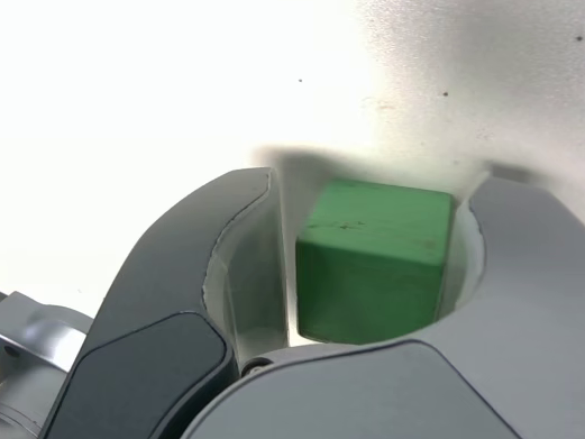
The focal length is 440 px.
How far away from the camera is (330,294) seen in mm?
130

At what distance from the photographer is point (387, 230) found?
0.13 m

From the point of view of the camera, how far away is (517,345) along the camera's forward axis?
63 mm

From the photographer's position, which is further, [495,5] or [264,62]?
[264,62]

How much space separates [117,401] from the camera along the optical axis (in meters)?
0.06

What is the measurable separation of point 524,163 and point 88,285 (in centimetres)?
22.0

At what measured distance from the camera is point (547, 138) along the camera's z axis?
4.96 inches

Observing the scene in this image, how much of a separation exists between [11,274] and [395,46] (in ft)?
0.85

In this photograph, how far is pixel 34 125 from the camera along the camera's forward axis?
19.0 centimetres

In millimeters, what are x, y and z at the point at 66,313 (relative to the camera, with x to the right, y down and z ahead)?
(-136, 57, 257)

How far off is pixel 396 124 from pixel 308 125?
0.03 m

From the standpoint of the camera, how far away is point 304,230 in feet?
0.42

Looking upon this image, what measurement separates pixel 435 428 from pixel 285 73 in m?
0.12

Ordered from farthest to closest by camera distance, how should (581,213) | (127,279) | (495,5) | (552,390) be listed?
(581,213), (495,5), (127,279), (552,390)

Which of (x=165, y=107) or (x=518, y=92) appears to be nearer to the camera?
(x=518, y=92)

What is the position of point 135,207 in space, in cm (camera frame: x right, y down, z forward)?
(-7.1, -0.6, 19.6)

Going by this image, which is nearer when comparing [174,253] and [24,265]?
[174,253]

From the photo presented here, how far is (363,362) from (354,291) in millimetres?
64

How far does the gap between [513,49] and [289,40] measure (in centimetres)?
6.3

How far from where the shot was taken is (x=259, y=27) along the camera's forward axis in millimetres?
136

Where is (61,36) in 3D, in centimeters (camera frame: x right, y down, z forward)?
(-8.8, -7.0, 16.1)

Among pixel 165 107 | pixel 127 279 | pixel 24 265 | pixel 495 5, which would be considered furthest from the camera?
pixel 24 265

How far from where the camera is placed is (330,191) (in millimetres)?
145
